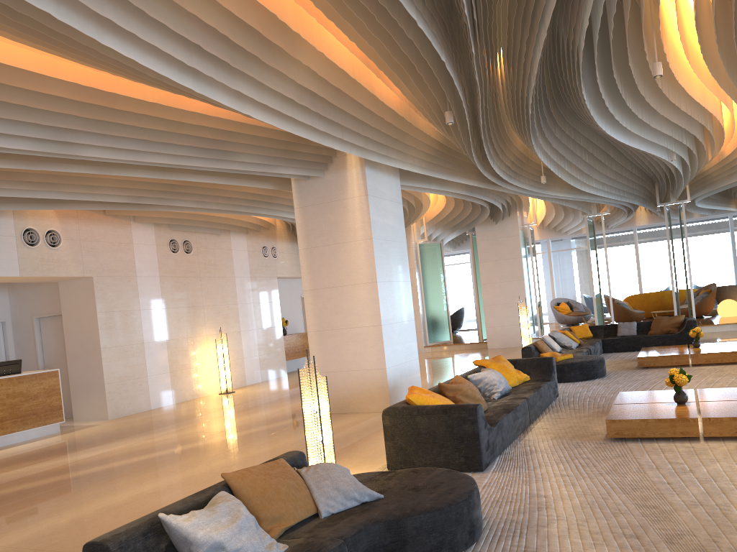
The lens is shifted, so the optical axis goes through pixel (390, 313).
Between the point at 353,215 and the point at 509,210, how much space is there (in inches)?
370

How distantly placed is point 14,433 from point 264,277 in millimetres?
7380

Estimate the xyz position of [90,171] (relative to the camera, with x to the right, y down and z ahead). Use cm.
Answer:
(-366, -173, 778)

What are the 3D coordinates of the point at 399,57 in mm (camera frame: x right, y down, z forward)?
(79, -2388, 5970)

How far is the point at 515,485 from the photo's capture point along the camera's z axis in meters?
4.94

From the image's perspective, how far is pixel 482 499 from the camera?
15.4 ft

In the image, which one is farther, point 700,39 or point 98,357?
point 98,357

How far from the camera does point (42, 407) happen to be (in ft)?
33.9

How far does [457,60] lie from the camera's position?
234 inches

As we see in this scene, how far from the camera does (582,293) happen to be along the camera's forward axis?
24648 millimetres

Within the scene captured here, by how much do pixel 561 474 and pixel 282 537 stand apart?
2.56 metres

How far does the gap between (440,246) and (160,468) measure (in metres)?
14.1

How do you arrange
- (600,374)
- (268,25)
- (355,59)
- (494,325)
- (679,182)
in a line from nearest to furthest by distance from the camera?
(268,25) → (355,59) → (600,374) → (679,182) → (494,325)

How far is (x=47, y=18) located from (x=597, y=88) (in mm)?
6332

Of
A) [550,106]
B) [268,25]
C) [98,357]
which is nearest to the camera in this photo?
[268,25]

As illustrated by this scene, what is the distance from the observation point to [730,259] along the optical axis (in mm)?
22521

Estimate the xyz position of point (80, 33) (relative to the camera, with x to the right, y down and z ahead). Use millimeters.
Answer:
(-2195, -1978, 4514)

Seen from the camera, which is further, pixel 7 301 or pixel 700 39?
pixel 7 301

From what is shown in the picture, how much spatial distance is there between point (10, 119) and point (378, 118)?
4052 mm

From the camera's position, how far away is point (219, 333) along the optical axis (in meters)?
14.0

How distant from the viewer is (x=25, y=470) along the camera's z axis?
7665 millimetres

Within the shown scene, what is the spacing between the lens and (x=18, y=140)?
652 centimetres

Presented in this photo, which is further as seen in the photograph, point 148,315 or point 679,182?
point 679,182
